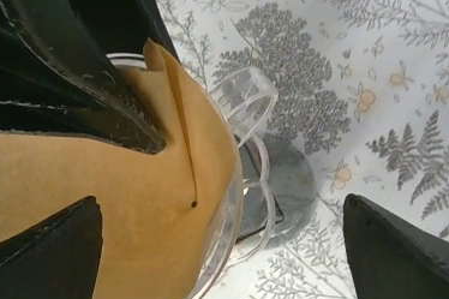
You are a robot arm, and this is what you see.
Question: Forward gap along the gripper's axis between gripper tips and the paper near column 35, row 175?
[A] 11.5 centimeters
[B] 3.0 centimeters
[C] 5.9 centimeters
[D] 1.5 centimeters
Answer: B

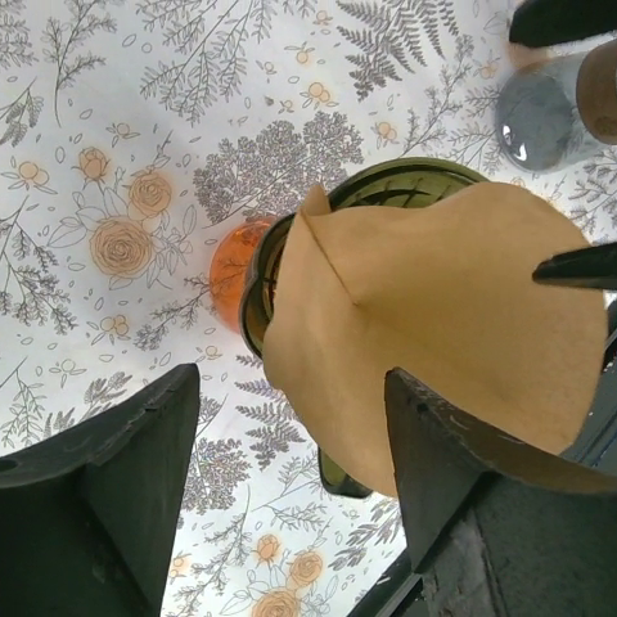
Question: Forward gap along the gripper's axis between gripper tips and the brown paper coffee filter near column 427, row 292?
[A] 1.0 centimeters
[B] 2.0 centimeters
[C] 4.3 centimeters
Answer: C

